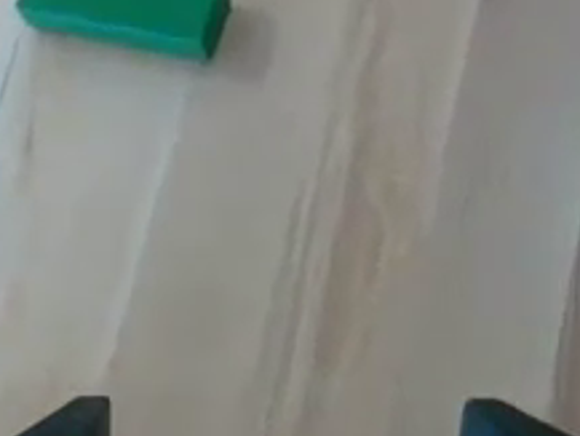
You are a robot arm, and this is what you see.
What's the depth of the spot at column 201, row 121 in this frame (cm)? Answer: 30 centimeters
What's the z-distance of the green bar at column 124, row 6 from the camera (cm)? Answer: 31 centimeters
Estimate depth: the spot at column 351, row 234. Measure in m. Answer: 0.28 meters
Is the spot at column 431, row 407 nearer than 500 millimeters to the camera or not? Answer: Yes
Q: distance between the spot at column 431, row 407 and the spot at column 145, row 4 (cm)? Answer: 17 centimeters
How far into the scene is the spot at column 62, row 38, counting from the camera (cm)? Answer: 32 centimeters
